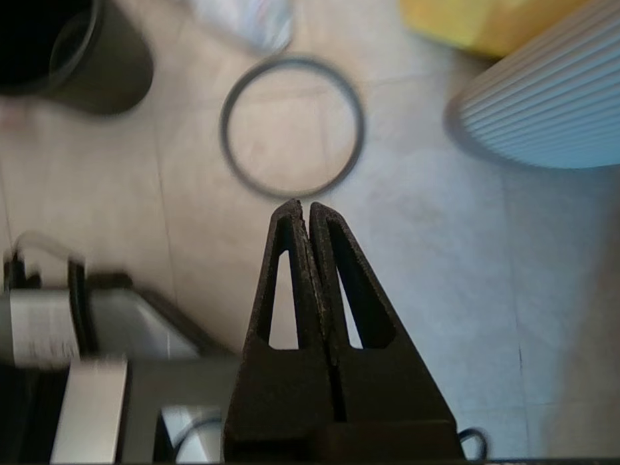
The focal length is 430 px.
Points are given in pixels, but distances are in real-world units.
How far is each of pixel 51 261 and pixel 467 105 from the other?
0.764 metres

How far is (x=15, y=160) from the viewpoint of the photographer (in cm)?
74.8

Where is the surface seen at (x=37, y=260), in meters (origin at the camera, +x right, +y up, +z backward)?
(-0.515, -0.054, -0.761)

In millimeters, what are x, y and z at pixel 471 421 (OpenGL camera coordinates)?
(286, -338, -790)

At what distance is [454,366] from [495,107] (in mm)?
452

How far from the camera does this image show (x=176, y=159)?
2.471 ft

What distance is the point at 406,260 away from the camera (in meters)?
0.775

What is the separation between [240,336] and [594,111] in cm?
61.7

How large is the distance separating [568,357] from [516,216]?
26.6 cm

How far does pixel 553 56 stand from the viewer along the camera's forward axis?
1.465ft

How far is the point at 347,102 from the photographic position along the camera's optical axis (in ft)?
2.477

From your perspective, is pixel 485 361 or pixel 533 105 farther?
pixel 485 361

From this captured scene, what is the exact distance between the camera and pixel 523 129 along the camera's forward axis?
57.2 cm

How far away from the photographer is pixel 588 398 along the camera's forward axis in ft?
2.603

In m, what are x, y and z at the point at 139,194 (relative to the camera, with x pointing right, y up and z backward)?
(-0.311, 0.069, -0.753)

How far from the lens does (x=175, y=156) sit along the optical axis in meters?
0.753

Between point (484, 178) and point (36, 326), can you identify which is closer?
point (36, 326)

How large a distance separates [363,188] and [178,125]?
35.1cm

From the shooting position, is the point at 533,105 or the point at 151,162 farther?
the point at 151,162

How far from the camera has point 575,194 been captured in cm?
77.7

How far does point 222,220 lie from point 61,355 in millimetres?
341
